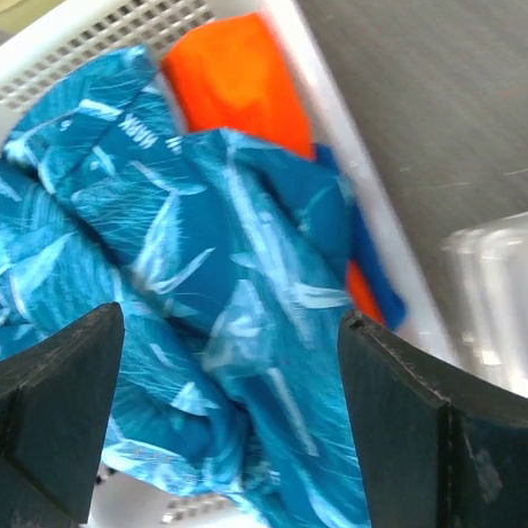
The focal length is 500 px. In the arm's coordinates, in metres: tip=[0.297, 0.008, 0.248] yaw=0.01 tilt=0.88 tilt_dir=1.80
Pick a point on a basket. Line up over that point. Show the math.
Basket: pixel (127, 13)
Spot straight below the gripper: (280, 294)
Gap right in the image ≈ -0.111 m
Gap up in the image ≈ 0.176 m
Image right, in the arm's axes = (cos(yaw), sin(yaw)) = (cos(0.01), sin(0.01)) = (1.000, 0.010)
Image up, in the arm's axes = (-sin(yaw), cos(yaw)) = (-0.010, 1.000)
Move = gap right × image right + gap up × image up = -0.111 × (1.000, 0.010) + 0.176 × (-0.010, 1.000) = (-0.113, 0.175) m
Target = tip + move = (0.297, 0.008) + (-0.113, 0.175) = (0.184, 0.183) m
Distance to move = √((-0.113)² + 0.175²) = 0.208 m
Lined up before moving (within 0.02 m)? 0.208 ≥ 0.02, so no
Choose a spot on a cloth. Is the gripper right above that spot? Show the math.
Cloth: pixel (184, 226)
Spot straight below the gripper: (280, 294)
Gap right in the image ≈ -0.054 m
Gap up in the image ≈ 0.034 m
Image right, in the arm's axes = (cos(yaw), sin(yaw)) = (cos(0.01), sin(0.01)) = (1.000, 0.010)
Image up, in the arm's axes = (-sin(yaw), cos(yaw)) = (-0.010, 1.000)
Move = gap right × image right + gap up × image up = -0.054 × (1.000, 0.010) + 0.034 × (-0.010, 1.000) = (-0.054, 0.033) m
Target = tip + move = (0.297, 0.008) + (-0.054, 0.033) = (0.243, 0.041) m
Distance to move = √((-0.054)² + 0.033²) = 0.063 m
Lined up (within 0.02 m)? 0.063 ≥ 0.02, so no
